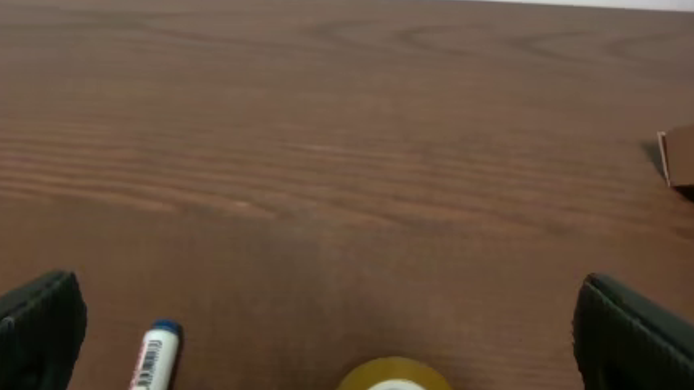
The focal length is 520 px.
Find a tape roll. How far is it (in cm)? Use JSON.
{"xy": [392, 381], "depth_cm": 21.4}
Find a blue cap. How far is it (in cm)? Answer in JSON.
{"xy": [164, 325], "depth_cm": 23.9}
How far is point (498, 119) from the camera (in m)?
0.400
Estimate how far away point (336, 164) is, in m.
0.354
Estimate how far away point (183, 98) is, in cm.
41.5
